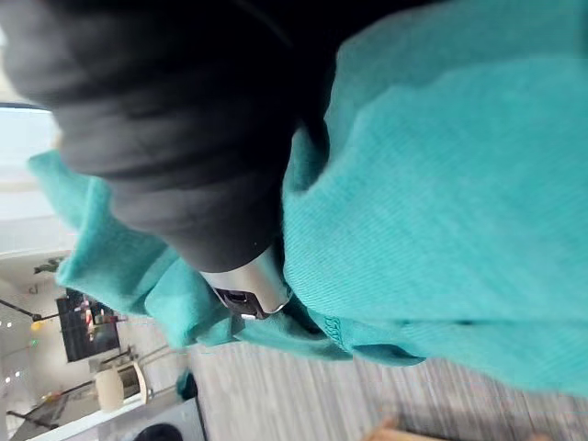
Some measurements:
For this photo, is the surface at (185,217) or the surface at (469,81) closer to the camera? Answer: surface at (469,81)
How far is the surface at (118,156) from me, looking through this camera? In m, please. Answer: 0.058
camera to the surface at (579,355) distance pls
In m, please. Answer: 0.041
From where this photo was taken, how far away is the surface at (455,337)? In m, please. Answer: 0.056
